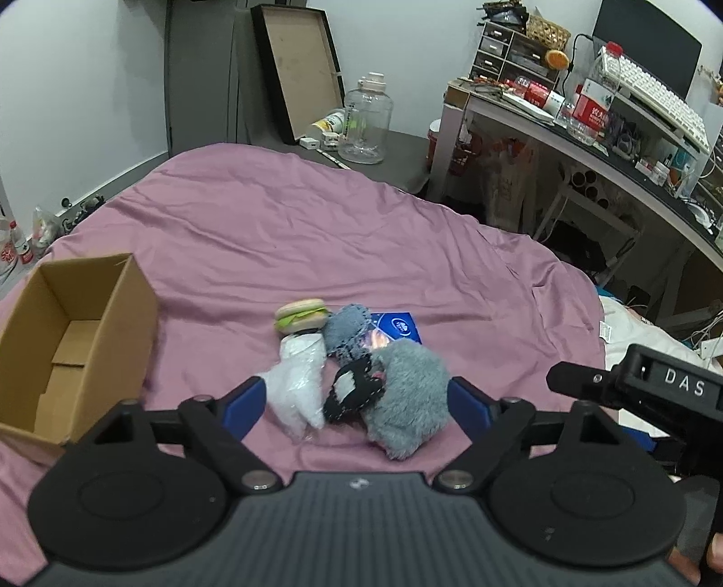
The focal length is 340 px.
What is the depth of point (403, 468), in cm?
25.4
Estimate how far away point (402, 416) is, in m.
0.248
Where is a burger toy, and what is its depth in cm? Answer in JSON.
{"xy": [301, 314], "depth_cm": 30.4}
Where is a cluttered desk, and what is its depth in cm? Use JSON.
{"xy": [557, 134], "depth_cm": 44.1}
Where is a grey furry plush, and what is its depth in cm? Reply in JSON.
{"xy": [407, 407], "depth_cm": 24.9}
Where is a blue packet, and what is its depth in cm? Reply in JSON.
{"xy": [398, 328], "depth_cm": 34.9}
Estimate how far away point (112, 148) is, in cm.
108.9
